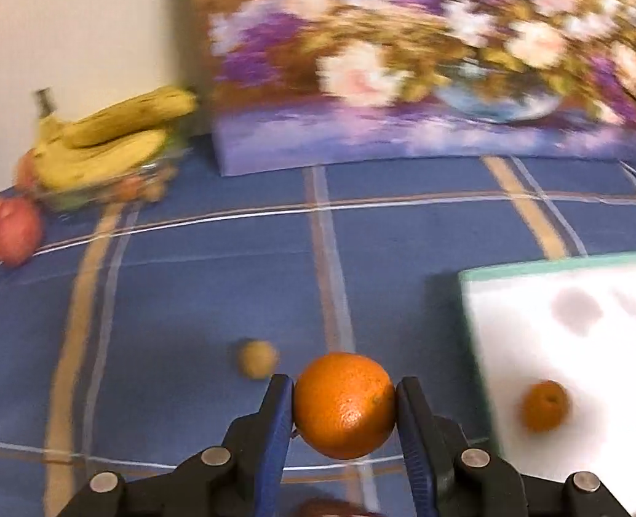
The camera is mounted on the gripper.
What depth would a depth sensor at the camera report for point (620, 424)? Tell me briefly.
19.6 centimetres.
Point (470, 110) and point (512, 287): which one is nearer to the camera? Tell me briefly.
Point (512, 287).
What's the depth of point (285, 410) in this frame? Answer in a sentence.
It's roughly 9.6 centimetres from the lens.
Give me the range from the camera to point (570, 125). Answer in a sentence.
It's 37.2 centimetres away.
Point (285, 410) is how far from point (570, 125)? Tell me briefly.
Somewhere around 47.3 centimetres.
